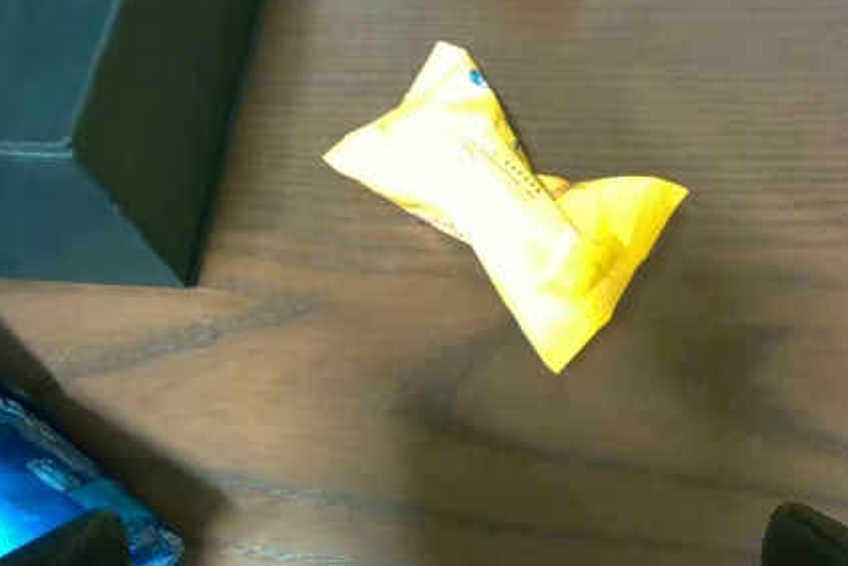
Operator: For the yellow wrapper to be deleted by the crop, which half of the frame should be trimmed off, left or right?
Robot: right
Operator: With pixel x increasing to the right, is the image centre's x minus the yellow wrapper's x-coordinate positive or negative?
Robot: negative
